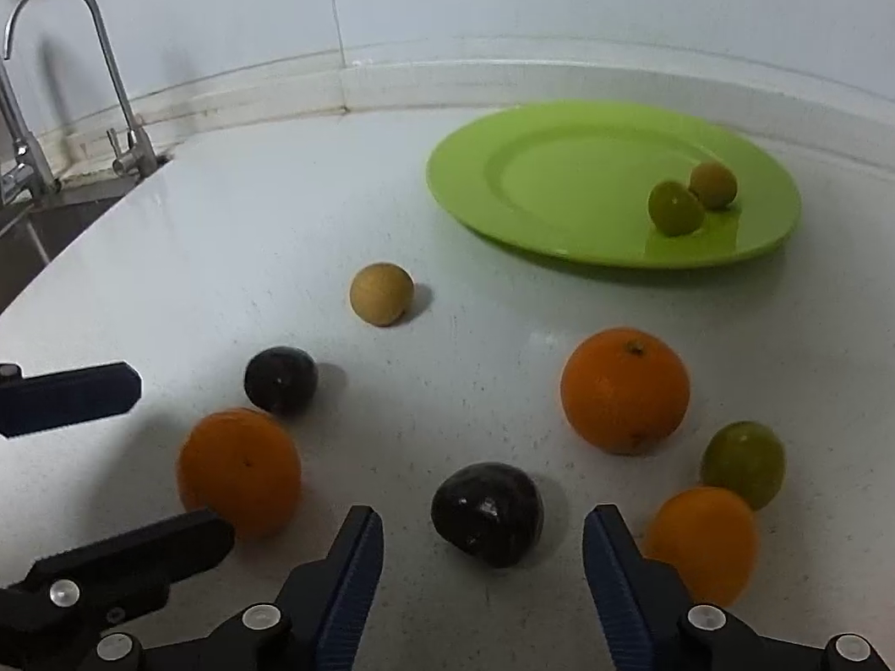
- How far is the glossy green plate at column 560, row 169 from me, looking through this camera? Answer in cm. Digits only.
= 29.5
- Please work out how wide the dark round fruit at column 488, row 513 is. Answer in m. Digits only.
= 0.029
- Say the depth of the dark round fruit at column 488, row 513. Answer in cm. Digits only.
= 12.8
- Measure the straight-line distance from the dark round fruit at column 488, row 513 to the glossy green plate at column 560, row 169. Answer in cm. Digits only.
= 23.6
